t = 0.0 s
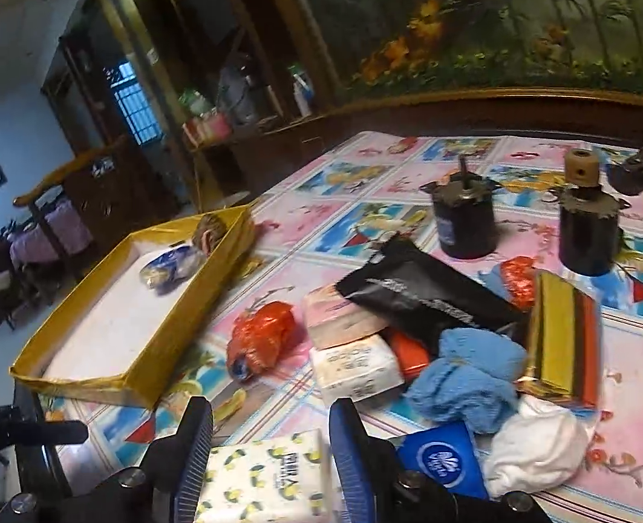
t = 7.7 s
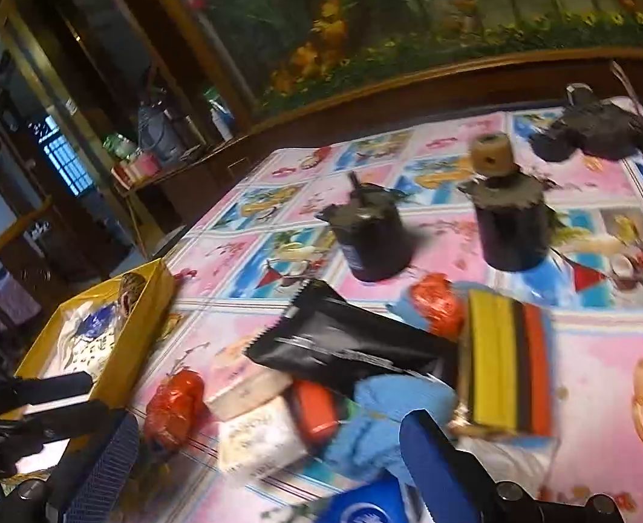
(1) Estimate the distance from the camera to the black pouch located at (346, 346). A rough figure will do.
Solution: Approx. 195 millimeters
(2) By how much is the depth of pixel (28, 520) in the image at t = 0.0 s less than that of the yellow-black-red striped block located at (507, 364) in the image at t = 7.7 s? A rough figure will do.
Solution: 119 millimeters
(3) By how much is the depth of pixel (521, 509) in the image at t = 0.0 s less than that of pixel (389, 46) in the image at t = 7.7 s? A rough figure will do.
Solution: 1140 millimeters
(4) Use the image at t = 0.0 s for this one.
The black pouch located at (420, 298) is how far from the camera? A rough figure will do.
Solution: Approx. 222 millimeters
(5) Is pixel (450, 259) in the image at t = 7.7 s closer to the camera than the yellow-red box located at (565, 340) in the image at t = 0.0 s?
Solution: No
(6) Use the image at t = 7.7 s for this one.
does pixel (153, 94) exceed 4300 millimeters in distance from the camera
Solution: No
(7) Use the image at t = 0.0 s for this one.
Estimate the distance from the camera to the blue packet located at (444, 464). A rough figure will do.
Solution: Approx. 150 millimeters
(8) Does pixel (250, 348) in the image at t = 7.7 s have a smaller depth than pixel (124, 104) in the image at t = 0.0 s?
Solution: Yes
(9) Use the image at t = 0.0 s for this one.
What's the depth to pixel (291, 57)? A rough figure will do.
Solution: Approx. 1694 millimeters
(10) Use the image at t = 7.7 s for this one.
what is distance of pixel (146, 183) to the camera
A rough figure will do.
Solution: Approx. 1906 millimeters
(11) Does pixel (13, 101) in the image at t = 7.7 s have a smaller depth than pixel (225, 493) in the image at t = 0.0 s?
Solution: No
